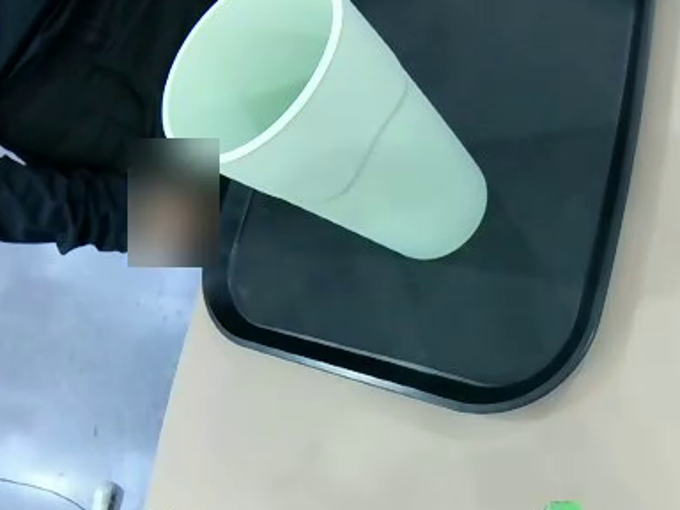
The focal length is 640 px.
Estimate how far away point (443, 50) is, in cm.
36.1
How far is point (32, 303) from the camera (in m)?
2.181
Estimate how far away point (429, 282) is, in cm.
33.9
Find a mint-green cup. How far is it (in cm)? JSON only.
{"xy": [326, 115], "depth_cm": 21.1}
